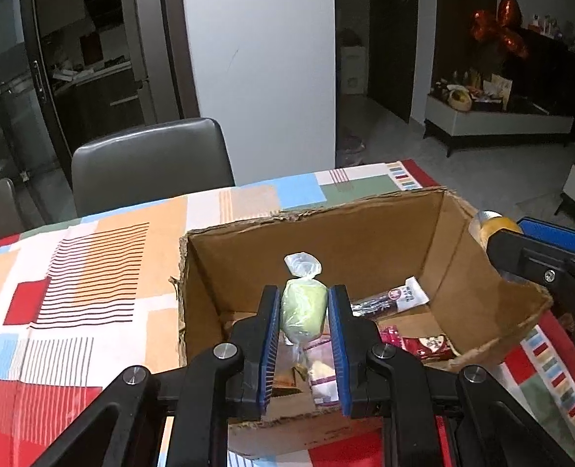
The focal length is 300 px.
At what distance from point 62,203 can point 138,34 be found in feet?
3.571

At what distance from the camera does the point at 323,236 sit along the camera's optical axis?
24.7 cm

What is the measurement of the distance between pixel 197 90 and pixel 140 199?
735 mm

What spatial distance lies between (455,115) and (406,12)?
113.0 cm

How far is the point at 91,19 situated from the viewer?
219.7 centimetres

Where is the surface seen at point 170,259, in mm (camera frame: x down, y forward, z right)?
(39, 418, -171)

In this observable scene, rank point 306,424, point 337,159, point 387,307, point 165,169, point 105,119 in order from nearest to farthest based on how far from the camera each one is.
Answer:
point 306,424 < point 387,307 < point 165,169 < point 337,159 < point 105,119

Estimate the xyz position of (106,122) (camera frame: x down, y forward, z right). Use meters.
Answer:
(-1.185, 2.729, -2.013)

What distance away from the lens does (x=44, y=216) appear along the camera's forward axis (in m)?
1.369

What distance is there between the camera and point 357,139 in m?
1.699

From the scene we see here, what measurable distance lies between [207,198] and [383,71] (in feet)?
9.611

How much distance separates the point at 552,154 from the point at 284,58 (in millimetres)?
2818

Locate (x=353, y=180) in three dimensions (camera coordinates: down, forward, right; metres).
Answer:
(-0.097, 0.536, 0.121)

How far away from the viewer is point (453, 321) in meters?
0.265

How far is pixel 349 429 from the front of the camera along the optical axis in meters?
0.175

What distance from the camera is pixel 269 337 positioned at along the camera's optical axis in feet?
0.295

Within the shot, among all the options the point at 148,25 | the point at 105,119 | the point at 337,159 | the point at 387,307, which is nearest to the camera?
the point at 387,307

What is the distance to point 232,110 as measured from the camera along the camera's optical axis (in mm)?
1185

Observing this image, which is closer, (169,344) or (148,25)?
(169,344)

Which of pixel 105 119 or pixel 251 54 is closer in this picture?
pixel 251 54

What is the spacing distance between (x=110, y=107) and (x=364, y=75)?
2.881 meters

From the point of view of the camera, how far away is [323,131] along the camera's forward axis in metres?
1.338

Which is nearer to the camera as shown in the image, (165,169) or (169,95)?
(165,169)
